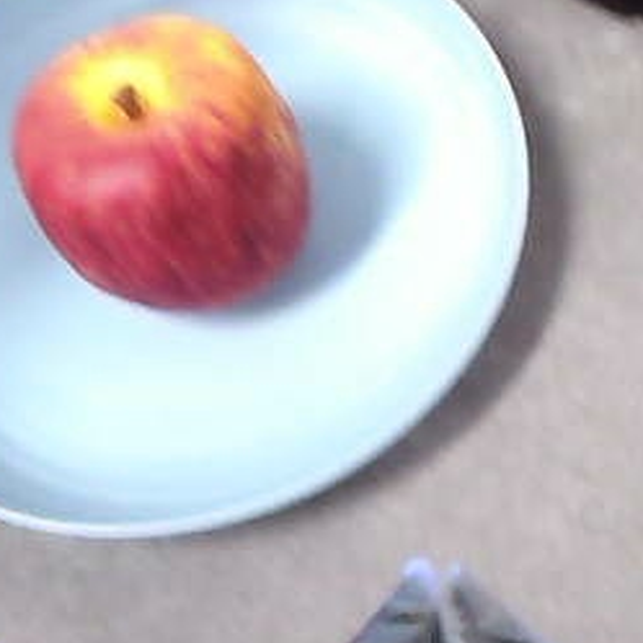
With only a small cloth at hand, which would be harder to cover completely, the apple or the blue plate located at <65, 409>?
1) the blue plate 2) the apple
1) the blue plate
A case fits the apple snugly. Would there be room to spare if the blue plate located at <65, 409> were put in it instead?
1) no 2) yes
1) no
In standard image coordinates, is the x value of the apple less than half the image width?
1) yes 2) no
1) yes
